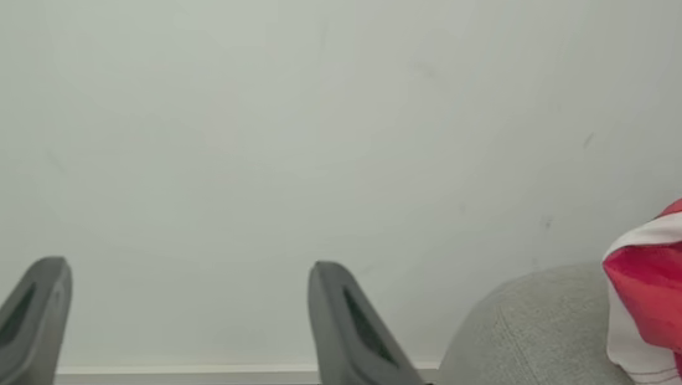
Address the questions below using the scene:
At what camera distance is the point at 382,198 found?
2.329 feet

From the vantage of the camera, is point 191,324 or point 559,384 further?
point 191,324

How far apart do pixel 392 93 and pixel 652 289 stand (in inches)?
14.87

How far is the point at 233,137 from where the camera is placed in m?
0.672

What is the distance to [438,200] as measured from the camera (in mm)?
714

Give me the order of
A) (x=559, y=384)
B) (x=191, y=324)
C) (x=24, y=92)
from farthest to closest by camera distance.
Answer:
1. (x=191, y=324)
2. (x=24, y=92)
3. (x=559, y=384)

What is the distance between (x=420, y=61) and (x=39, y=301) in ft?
1.975

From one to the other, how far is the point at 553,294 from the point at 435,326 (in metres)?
0.335

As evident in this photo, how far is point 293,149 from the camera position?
2.237 ft

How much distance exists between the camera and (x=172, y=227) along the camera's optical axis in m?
0.708

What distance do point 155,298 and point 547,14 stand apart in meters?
0.528

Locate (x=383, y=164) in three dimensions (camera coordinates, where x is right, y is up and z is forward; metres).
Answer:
(0.043, 0.030, 0.695)

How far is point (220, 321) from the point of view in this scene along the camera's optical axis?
29.98 inches

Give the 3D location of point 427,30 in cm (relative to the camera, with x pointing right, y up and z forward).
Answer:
(8.0, 15.8, 64.6)

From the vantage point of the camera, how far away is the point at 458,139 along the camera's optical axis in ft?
2.261

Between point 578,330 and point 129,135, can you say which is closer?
point 578,330

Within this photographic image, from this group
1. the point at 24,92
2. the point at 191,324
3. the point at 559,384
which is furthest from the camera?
the point at 191,324

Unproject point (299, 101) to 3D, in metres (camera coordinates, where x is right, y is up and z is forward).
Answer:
(-0.045, 0.097, 0.662)

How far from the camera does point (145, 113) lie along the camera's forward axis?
655 millimetres

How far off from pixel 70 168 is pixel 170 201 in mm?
125

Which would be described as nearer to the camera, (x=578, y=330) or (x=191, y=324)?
(x=578, y=330)

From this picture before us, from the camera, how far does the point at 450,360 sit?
1.670ft

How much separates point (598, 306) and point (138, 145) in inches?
18.68
